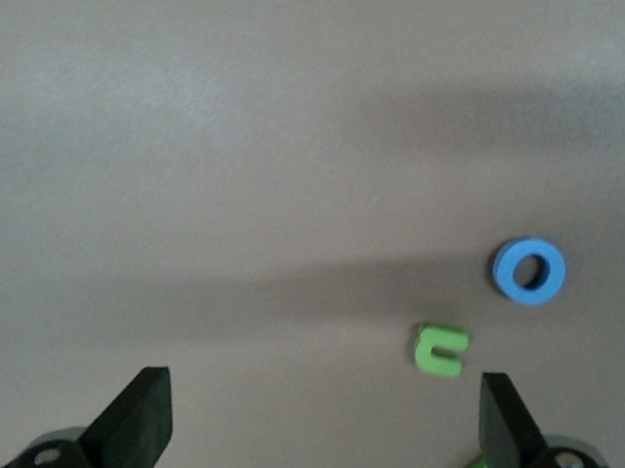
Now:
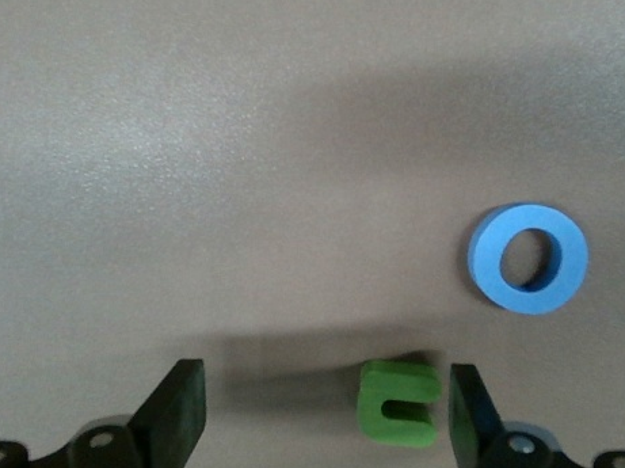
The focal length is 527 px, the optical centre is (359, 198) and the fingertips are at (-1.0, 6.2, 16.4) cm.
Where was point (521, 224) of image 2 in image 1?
[529, 251]
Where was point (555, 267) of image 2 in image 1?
[545, 278]
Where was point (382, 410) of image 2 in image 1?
[431, 353]
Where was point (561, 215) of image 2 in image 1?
[553, 247]
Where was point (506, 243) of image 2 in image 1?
[518, 261]
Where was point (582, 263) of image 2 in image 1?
[562, 277]
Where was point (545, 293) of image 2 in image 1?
[538, 292]
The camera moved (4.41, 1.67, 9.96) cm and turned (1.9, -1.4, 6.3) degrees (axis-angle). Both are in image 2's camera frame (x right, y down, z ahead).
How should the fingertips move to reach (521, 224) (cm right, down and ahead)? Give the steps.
Match in image 1: (529, 251)
Lens distortion: small
Without the rotation = (529, 251) rotated by (-1.9, 1.4, -6.3) degrees = (550, 249)
Parallax in x = 550 - 521 = 29 px
Pixels from centre = 550 - 359 = 191 px
Depth = (focal length * move right - pixels from centre * move ahead) / parallax = (527 * 4.41 - 191 * 9.96) / 29 = (2324.07 - 1902.36) / 29 = 421.71 / 29 = 14.5 cm
Right of the camera = (x - centre x) * depth / focal length = (521 - 359) * 14.5 / 527 = 4.5 cm
Down from the camera = (y - centre y) * depth / focal length = (224 - 198) * 14.5 / 527 = 0.7 cm
Offset = (right, down, depth) - fingertips = (4.5, 0.7, 14.5) - (-1.0, 6.2, 16.4) = (5.5, -5.5, -1.9) cm
If I closed now, would that point be between the fingertips? no
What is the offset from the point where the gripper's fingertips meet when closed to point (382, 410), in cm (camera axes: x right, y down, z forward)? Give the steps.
Match in image 1: (431, 353)
Lens distortion: small
Without the rotation = (431, 353) rotated by (-1.9, 1.4, -6.3) degrees = (463, 363)
Parallax in x = 463 - 382 = 81 px
Pixels from centre = 463 - 359 = 104 px
Depth = (focal length * move right - pixels from centre * move ahead) / parallax = (527 * 4.41 - 104 * 9.96) / 81 = (2324.07 - 1035.84) / 81 = 1288.23 / 81 = 15.9 cm
Right of the camera = (x - centre x) * depth / focal length = (382 - 359) * 15.9 / 527 = 0.7 cm
Down from the camera = (y - centre y) * depth / focal length = (410 - 198) * 15.9 / 527 = 6.4 cm
Offset = (right, down, depth) - fingertips = (0.7, 6.4, 15.9) - (-1.0, 6.2, 16.4) = (1.7, 0.2, -0.5) cm
If I closed now, would that point be between the fingertips? yes
